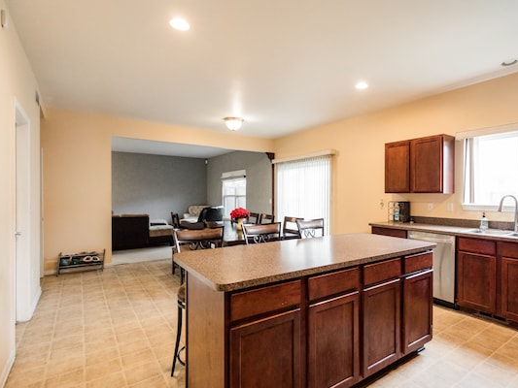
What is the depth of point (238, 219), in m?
4.41
